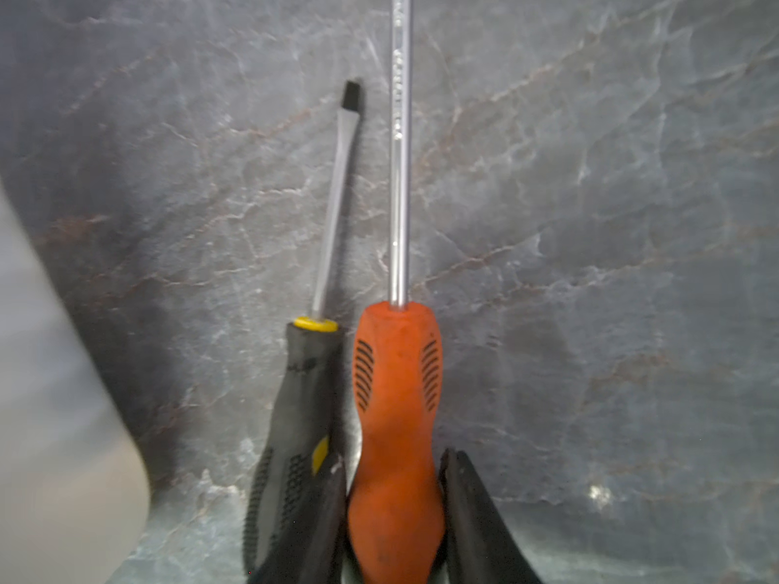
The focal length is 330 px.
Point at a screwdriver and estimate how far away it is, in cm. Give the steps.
Location: (295, 451)
Endpoints: (287, 324), (342, 336)
Size in the image = sqrt((342 - 287)^2 + (336 - 324)^2) = 56 px
Real size ≈ 1.8 cm
Depth = focal length * real size / size in the image = 330 * 1.8 / 56 = 10.6 cm
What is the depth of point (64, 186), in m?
0.15
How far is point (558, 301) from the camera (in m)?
0.10
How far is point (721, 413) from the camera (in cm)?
8.8
